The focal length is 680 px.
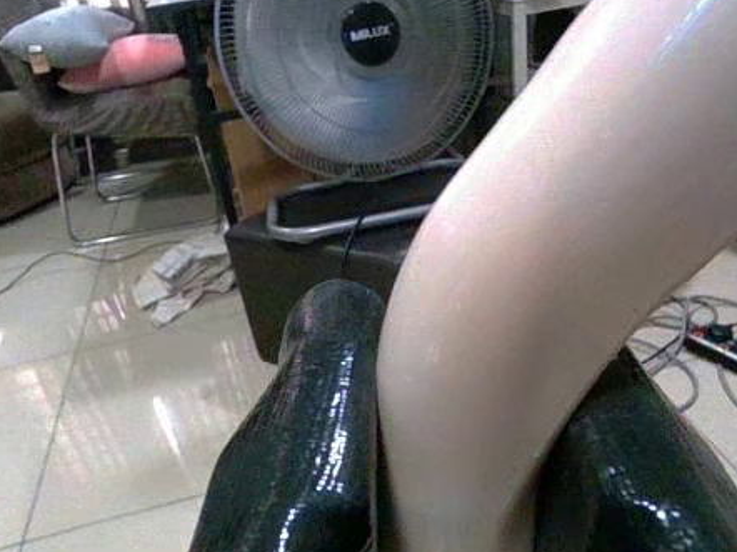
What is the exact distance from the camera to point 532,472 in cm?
6.7

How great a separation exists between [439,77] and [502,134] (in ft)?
3.404

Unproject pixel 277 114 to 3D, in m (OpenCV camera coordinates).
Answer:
(-0.133, -0.240, 1.006)

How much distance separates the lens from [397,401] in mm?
67

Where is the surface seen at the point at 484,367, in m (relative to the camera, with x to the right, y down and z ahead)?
(0.011, 0.008, 0.061)

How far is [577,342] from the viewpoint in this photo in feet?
0.197

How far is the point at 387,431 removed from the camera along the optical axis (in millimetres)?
69

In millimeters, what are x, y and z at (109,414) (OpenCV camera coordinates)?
(-472, 252, 1252)

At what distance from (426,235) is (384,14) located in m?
1.001

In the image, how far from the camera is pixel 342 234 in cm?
108.6

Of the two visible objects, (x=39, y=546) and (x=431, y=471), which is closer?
(x=431, y=471)

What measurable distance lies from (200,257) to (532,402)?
150.8 centimetres

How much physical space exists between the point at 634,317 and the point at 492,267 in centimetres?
1.4

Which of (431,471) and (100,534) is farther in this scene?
(100,534)

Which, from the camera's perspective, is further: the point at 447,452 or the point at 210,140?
the point at 210,140

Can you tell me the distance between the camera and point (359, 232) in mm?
1085

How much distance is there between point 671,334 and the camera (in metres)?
1.177

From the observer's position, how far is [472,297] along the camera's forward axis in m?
0.061

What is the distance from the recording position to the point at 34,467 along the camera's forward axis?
116.2 centimetres
